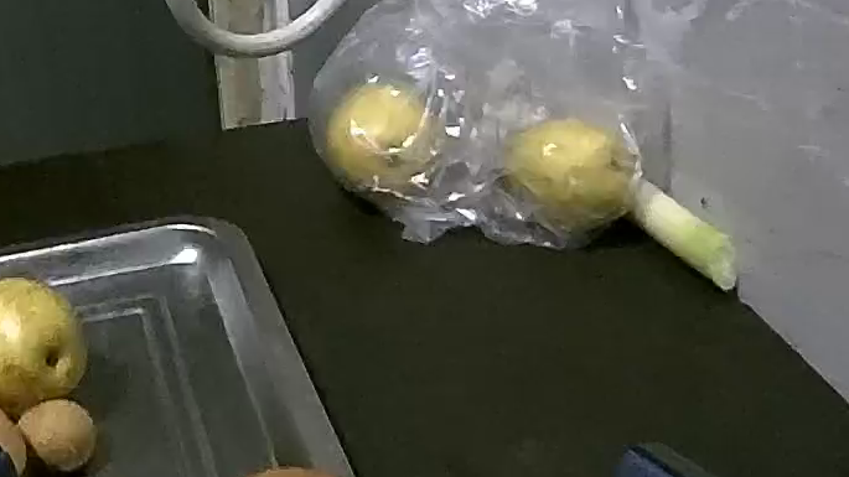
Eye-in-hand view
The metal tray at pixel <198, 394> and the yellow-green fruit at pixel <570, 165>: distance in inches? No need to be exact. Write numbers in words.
eight inches
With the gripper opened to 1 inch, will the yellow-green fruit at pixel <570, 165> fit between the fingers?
no
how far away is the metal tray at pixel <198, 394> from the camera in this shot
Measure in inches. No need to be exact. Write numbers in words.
fourteen inches
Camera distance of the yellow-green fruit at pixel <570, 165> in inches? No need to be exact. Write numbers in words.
sixteen inches
